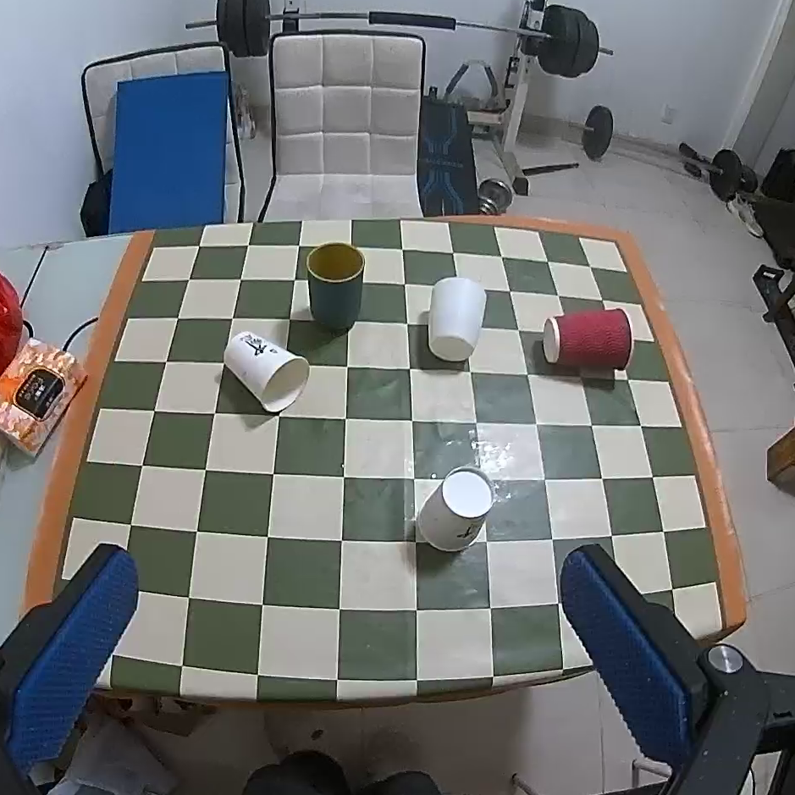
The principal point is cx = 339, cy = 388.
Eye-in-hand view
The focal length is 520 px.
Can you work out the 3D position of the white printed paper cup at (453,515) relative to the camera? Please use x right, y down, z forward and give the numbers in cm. (10.2, 11.6, 48.4)
